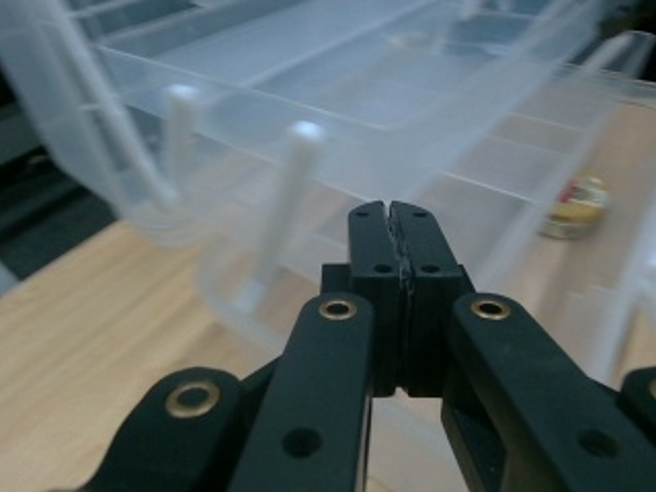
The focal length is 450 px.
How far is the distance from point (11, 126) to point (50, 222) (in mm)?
339

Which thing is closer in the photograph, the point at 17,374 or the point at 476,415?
the point at 476,415

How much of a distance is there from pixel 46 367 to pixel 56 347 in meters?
0.017

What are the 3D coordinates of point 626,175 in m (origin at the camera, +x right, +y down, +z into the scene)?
(0.285, -0.068, 0.406)

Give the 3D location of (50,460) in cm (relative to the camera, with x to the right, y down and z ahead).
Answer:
(-16.2, 12.5, 26.8)

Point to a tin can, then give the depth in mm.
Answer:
[579, 201], 347 mm

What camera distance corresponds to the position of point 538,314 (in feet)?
0.989

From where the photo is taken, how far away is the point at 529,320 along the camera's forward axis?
71mm

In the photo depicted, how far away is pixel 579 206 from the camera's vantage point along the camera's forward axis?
13.61 inches

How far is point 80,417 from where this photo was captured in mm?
286

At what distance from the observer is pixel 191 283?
36.4cm

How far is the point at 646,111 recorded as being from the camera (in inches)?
19.24

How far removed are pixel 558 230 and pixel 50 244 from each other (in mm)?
1600

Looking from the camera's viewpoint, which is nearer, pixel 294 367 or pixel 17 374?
pixel 294 367

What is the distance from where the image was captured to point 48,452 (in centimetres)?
27.2

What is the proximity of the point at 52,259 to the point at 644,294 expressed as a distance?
1616 millimetres

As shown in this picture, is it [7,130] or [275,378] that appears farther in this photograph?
[7,130]

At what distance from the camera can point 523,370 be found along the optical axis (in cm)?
6.0
